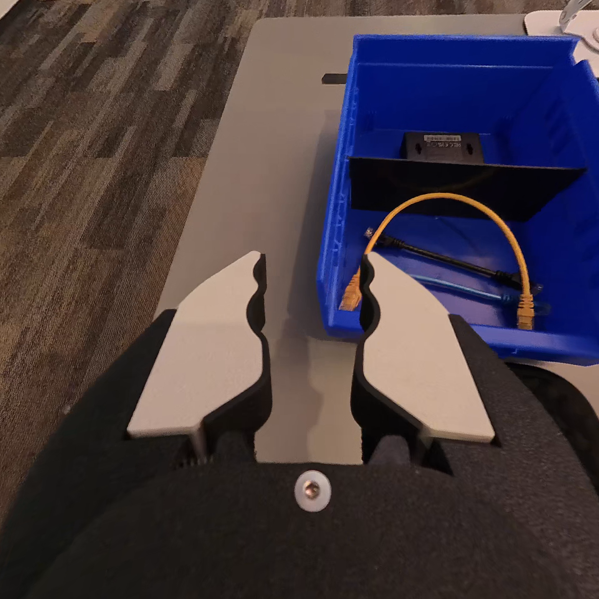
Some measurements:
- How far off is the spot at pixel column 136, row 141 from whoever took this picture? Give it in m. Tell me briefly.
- Maybe 1.50 metres.
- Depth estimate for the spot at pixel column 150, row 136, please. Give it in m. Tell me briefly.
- I'd estimate 1.50 metres.
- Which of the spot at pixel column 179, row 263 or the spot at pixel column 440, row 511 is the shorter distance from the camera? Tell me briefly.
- The closer one is the spot at pixel column 440, row 511.
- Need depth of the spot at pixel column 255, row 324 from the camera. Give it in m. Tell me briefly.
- Roughly 0.10 metres.
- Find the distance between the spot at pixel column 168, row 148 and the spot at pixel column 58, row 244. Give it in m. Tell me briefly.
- That's roughly 0.63 metres.
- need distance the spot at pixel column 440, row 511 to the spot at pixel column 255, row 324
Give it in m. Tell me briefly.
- Just about 0.07 metres.
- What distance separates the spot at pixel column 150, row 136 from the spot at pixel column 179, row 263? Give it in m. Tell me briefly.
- About 1.52 metres.
